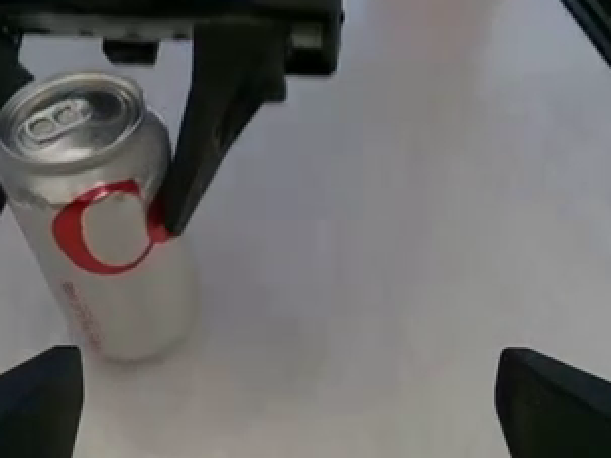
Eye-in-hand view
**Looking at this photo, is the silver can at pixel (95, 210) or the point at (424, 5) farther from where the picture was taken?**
The point at (424, 5).

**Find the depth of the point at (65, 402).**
Roughly 9.4 centimetres.

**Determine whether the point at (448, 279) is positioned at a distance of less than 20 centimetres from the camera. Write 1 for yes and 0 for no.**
0

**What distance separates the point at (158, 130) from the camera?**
Roughly 22.9 centimetres.

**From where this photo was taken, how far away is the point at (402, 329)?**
Roughly 31.6 centimetres.

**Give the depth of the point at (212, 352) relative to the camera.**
Roughly 30.5 centimetres.

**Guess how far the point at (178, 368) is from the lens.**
Roughly 29.8 centimetres.

